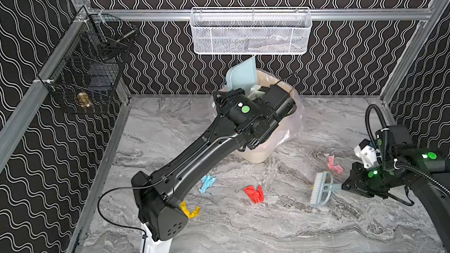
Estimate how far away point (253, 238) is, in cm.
84.5
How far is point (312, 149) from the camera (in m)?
1.053
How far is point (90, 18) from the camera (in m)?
0.929
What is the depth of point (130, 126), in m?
1.138
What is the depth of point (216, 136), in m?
0.494
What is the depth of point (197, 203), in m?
0.917
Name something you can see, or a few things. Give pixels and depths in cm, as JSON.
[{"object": "white wire mesh basket", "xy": [264, 31], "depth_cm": 103.9}, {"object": "black wire basket", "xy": [86, 73], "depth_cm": 94.1}, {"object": "red paper scrap", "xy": [256, 195], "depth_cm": 91.1}]
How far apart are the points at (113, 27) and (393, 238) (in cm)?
119.6
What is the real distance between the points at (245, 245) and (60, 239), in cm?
56.4
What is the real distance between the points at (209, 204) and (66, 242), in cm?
47.0
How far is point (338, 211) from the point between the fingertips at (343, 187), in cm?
19.0
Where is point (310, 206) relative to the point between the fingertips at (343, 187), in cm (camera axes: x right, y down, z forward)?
-5.2, 10.1, 15.6
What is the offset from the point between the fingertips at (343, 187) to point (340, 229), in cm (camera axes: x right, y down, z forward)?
3.4, 16.0, 11.6
